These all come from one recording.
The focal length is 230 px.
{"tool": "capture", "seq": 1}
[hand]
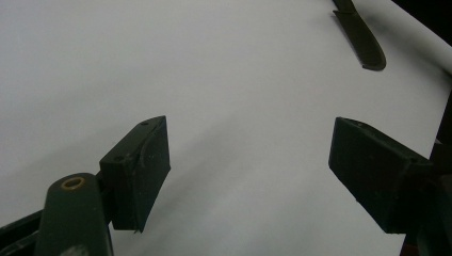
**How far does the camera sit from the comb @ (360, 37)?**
approximately 32 centimeters

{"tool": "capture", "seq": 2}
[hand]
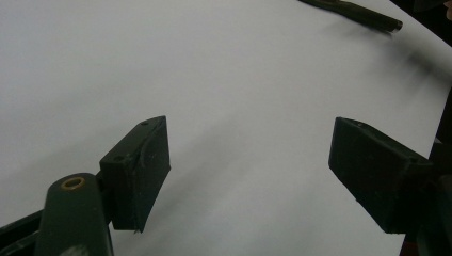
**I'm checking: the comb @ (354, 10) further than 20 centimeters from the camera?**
yes

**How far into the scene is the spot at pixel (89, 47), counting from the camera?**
approximately 18 centimeters

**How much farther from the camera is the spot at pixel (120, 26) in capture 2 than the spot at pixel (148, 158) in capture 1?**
12 centimeters

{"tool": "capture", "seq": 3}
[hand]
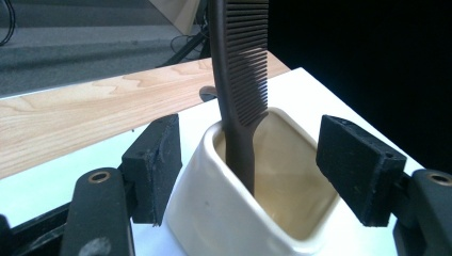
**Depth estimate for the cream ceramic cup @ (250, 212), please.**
approximately 11 centimeters

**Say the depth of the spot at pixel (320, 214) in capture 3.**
approximately 15 centimeters

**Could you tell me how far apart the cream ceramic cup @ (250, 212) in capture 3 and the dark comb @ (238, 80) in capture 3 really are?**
approximately 6 centimeters

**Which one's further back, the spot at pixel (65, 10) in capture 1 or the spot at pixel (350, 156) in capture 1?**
the spot at pixel (65, 10) in capture 1

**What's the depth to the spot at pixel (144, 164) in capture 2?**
approximately 8 centimeters

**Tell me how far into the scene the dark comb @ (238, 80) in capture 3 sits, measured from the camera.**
approximately 11 centimeters

